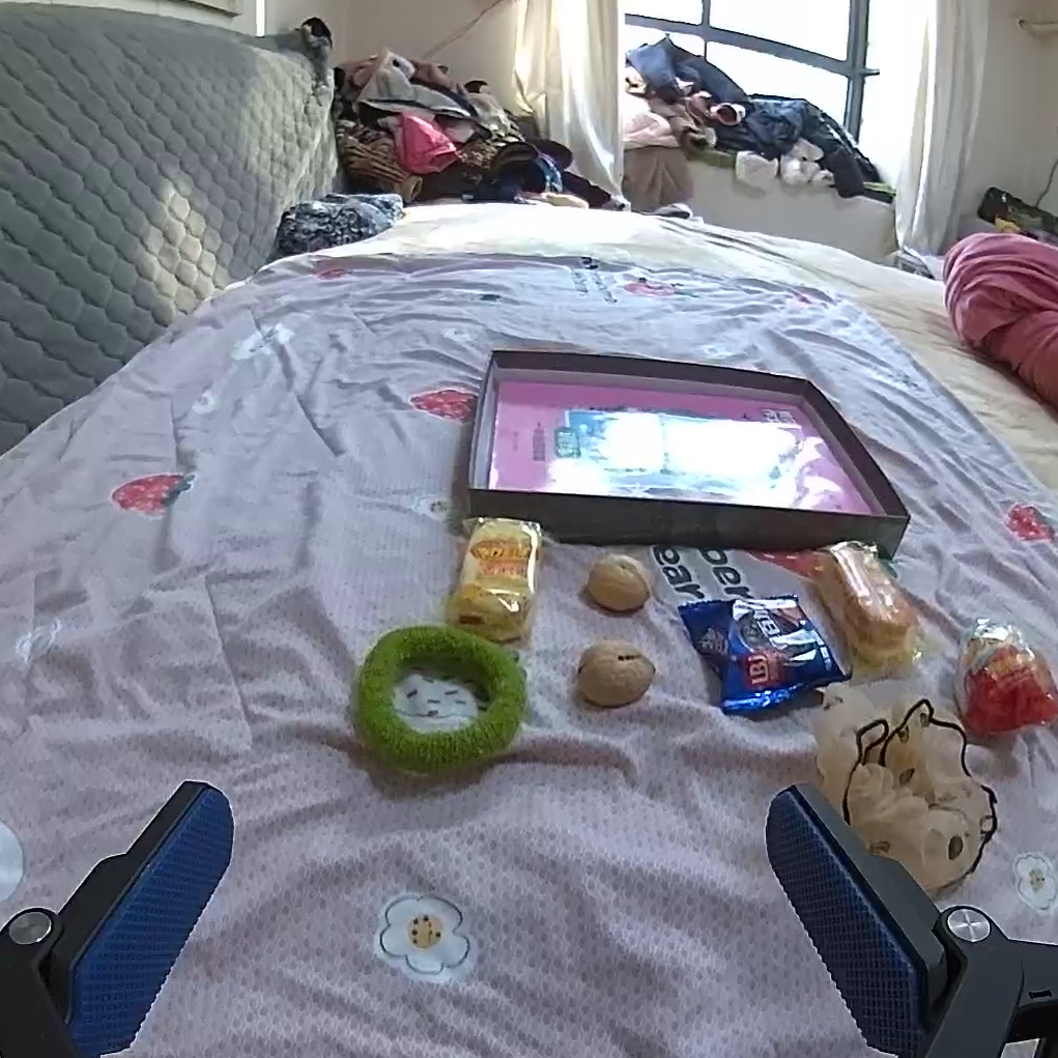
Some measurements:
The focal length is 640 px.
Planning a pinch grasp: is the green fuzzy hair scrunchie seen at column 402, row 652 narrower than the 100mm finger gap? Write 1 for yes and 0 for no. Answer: 1
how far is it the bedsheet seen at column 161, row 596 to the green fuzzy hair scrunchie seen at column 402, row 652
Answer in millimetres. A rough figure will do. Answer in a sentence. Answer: The vector from the bedsheet seen at column 161, row 596 to the green fuzzy hair scrunchie seen at column 402, row 652 has a length of 157mm.
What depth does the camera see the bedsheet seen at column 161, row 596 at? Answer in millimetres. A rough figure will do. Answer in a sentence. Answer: The photo places the bedsheet seen at column 161, row 596 at a depth of 330mm.
